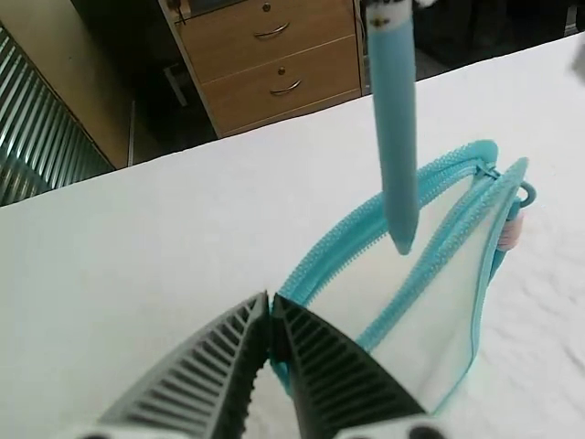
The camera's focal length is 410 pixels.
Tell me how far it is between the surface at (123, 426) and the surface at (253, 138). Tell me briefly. 58.4cm or so.
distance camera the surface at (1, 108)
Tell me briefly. I'd estimate 103.5cm.
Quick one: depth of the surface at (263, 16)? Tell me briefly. Estimated at 144.7cm.
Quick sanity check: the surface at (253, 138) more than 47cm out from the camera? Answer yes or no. yes
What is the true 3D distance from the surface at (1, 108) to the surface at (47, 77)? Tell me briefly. roughly 31.1cm
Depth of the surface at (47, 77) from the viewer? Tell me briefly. Estimated at 129.4cm.
